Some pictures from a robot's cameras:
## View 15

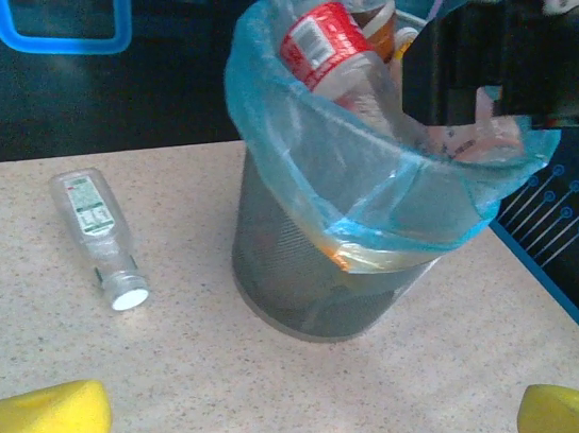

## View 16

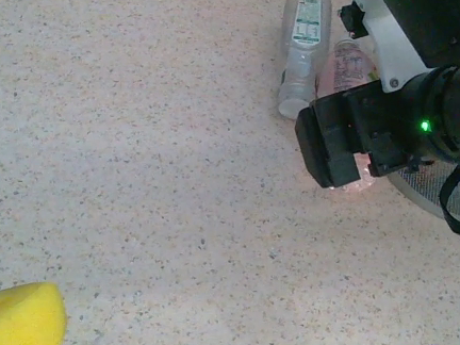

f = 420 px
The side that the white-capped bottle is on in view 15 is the left.
